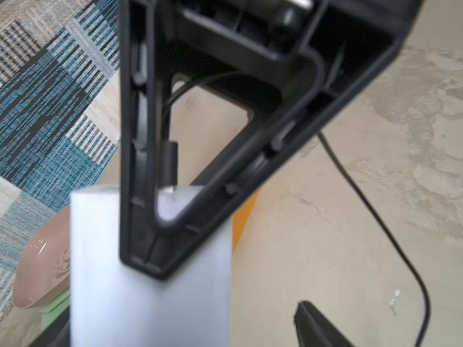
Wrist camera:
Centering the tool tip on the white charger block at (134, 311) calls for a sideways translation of 0.6 in to the left.
